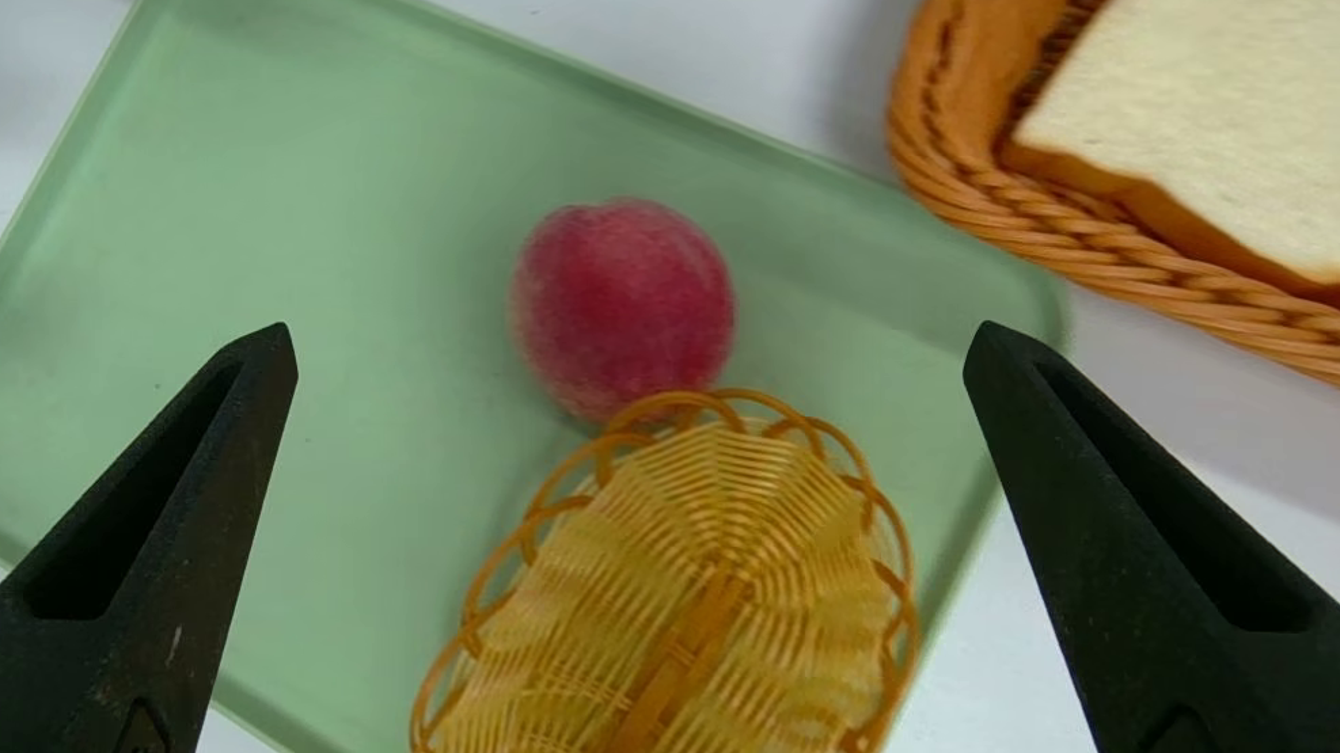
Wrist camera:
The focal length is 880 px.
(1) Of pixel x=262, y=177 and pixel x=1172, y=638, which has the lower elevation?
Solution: pixel x=262, y=177
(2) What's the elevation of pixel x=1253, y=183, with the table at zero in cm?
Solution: approx. 3.9 cm
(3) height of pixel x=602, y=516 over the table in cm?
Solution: approx. 3.7 cm
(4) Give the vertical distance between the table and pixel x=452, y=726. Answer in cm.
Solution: approx. 4.9 cm
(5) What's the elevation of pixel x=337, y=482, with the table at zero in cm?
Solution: approx. 0.0 cm
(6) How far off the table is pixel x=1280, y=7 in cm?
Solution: approx. 3.6 cm
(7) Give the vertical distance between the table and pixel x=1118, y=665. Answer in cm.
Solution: approx. 21.6 cm
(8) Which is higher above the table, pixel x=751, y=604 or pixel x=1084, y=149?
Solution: pixel x=1084, y=149
